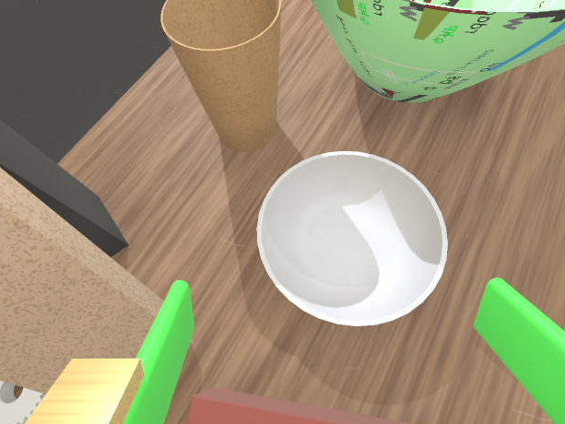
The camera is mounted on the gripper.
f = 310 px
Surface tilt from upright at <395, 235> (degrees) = 64
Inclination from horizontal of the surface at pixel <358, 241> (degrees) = 0
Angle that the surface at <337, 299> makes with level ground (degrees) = 40
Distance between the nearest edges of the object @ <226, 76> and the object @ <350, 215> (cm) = 4.3
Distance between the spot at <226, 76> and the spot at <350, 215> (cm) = 12.5
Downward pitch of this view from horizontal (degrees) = 65
